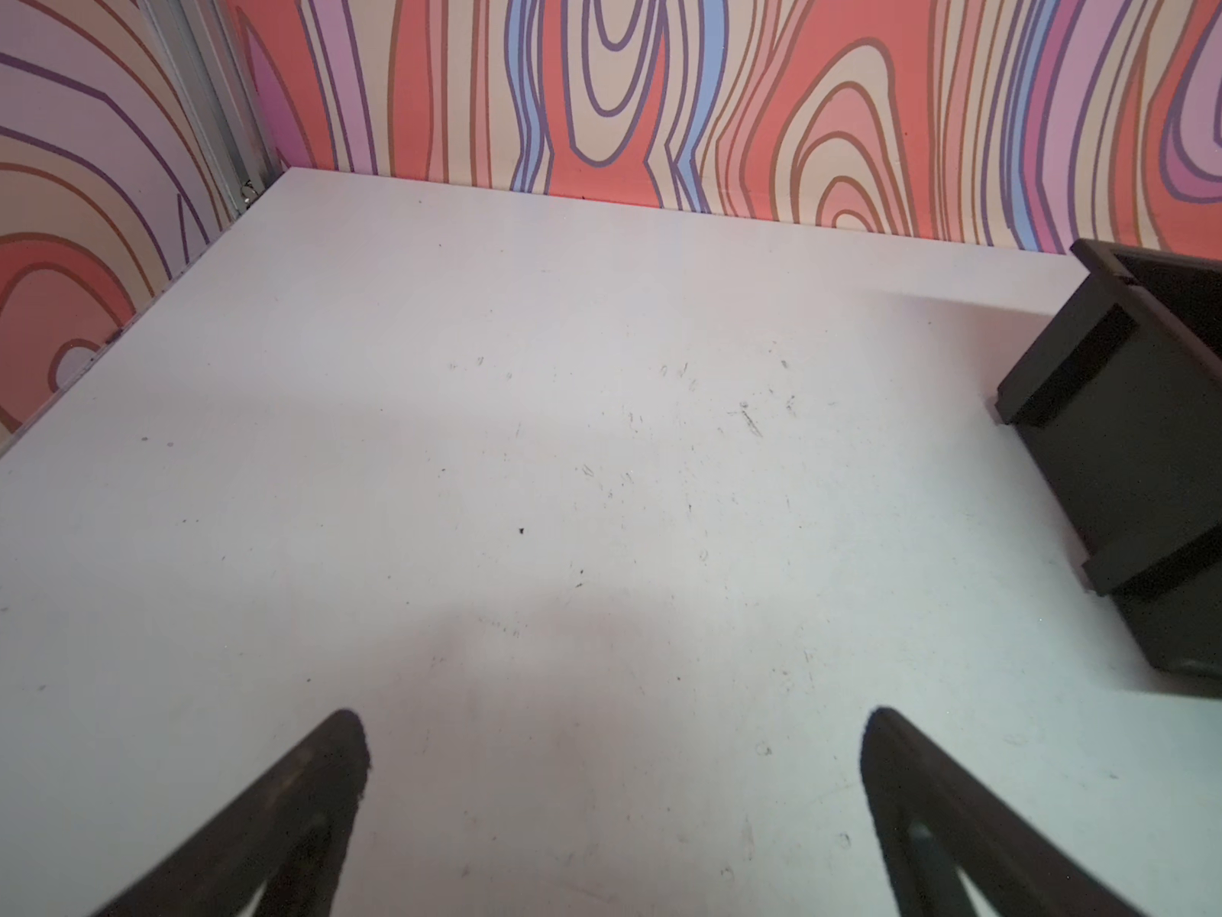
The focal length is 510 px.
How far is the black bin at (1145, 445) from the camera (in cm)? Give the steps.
Real size ~ 16.7 cm
Opposite edges: (1168, 254), (1168, 671)
Size in the image = 671 - 254 = 417 px
Depth = focal length * real size / size in the image = 510 * 16.7 / 417 = 20.4 cm
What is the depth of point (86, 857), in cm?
13.0
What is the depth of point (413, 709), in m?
0.159
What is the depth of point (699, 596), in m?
0.192
